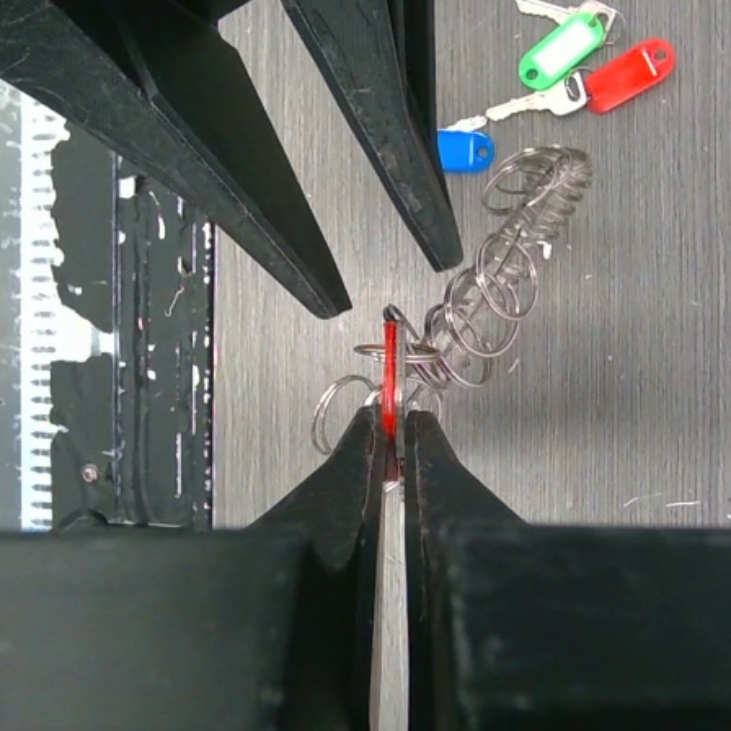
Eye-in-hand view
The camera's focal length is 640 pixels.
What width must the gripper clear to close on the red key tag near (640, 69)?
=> approx. 2.1 centimetres
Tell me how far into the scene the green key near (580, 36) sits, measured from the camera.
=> approx. 33.3 centimetres
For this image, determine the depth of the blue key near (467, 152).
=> approx. 34.6 centimetres
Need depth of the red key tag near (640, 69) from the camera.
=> approx. 32.6 centimetres
